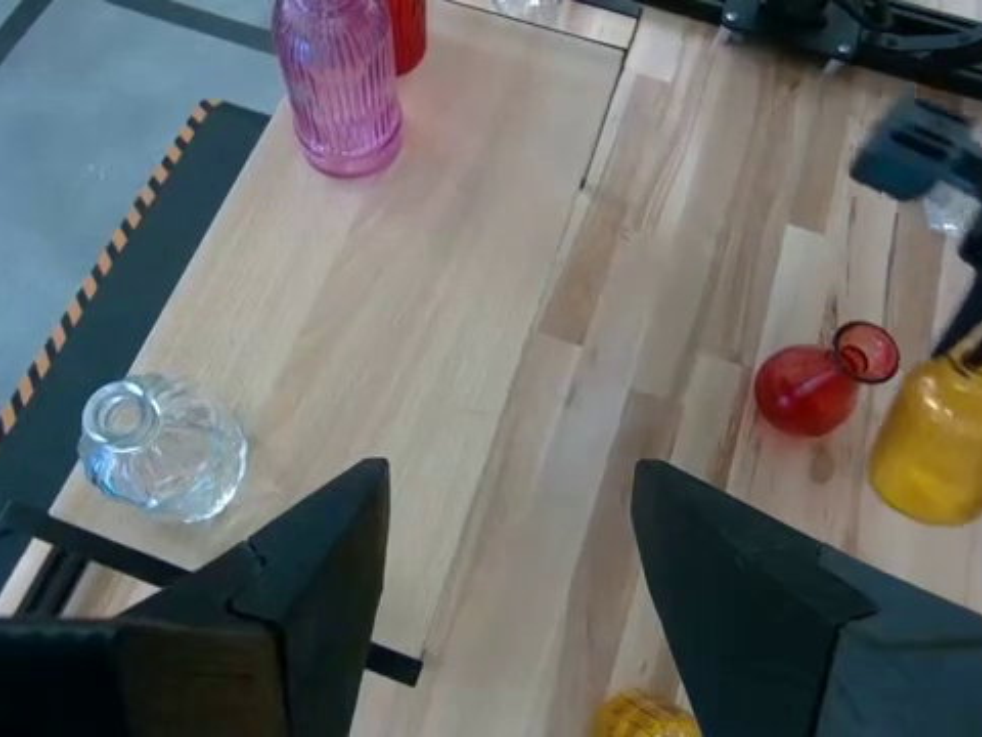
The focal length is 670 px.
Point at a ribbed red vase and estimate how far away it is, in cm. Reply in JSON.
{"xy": [412, 50], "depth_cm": 41.8}
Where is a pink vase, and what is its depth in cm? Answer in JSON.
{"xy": [330, 31], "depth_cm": 31.7}
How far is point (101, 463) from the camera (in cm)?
27.5
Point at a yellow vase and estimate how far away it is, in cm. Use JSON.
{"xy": [962, 422], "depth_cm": 31.2}
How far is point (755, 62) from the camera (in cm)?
63.7
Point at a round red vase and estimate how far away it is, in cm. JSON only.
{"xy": [809, 381], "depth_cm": 45.4}
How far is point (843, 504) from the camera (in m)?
0.485
